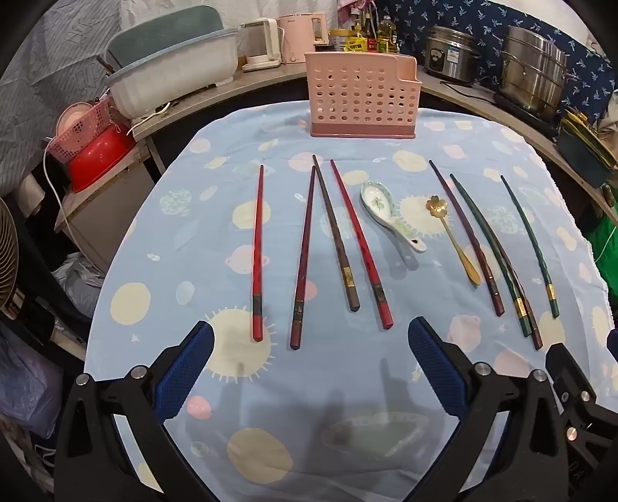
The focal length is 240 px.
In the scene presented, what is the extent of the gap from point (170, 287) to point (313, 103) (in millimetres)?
333

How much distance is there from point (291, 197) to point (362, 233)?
99 millimetres

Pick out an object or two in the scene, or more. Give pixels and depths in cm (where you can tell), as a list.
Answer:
- white ceramic spoon (391, 216): 24.5 cm
- pink perforated utensil holder (361, 94): 30.6 cm
- blue patterned tablecloth (309, 406): 14.5 cm
- lidded plastic bin (174, 81): 44.7 cm
- red basin (102, 158)
- gold flower-shaped spoon (453, 239): 22.5 cm

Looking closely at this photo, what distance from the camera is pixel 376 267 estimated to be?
0.696 ft

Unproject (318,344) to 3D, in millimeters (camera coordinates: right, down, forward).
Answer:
(7, 73, 175)

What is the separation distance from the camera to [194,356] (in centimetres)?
8.6

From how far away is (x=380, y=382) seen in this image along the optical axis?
0.150 metres

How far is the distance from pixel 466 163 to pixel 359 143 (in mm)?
179

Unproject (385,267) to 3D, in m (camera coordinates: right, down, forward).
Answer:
(0.070, 0.015, 0.212)

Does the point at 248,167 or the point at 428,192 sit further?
the point at 248,167

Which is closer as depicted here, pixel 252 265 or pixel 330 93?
pixel 252 265

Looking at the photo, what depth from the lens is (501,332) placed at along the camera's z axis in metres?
0.155

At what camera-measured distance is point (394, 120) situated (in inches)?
13.28

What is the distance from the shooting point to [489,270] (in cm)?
19.2

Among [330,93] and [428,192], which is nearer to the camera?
[428,192]

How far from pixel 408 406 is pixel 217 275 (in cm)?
20.4

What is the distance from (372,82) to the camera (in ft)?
0.942

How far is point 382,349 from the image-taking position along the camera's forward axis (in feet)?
0.547
